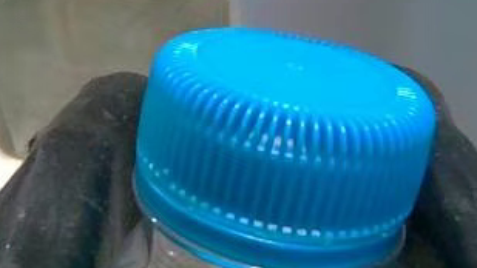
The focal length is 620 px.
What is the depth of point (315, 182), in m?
0.06
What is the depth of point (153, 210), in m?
0.07
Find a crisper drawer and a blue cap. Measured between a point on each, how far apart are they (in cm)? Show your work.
Crisper drawer: pixel (59, 26), depth ~ 58.3 cm
Blue cap: pixel (284, 145), depth ~ 5.9 cm
Offset in the image plane ~ 14.3 cm
Depth offset = 58.3 - 5.9 = 52.4 cm
Total distance = sqrt(offset in the image plane**2 + depth offset**2) = sqrt(14.3**2 + 52.4**2) = 54.3 cm
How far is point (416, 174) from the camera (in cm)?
6.4
